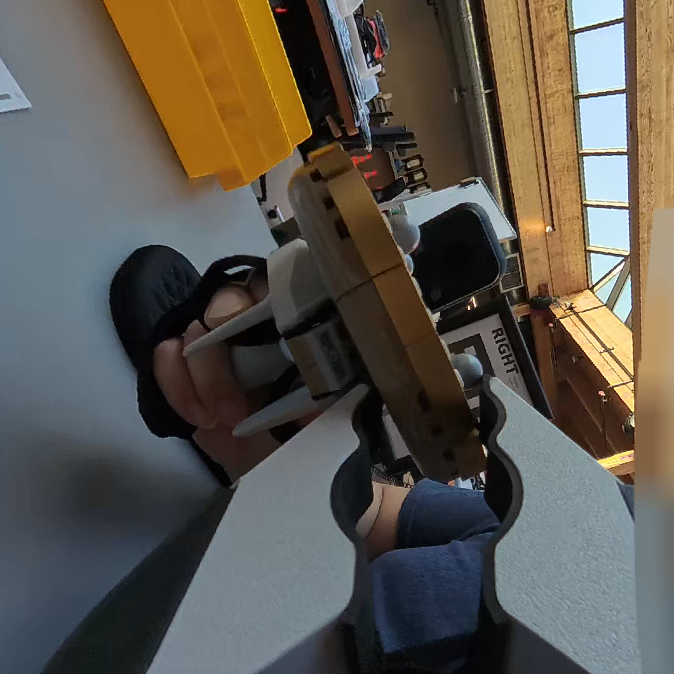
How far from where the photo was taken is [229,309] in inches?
9.22

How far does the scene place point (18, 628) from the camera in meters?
0.205

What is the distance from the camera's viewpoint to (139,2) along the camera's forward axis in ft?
1.635

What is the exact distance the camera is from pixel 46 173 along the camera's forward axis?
13.39 inches

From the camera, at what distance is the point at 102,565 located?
25.4 cm

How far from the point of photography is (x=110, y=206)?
0.394 meters

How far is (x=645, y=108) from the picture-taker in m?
3.976

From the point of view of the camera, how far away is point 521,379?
86.3 centimetres

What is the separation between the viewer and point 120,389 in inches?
12.74
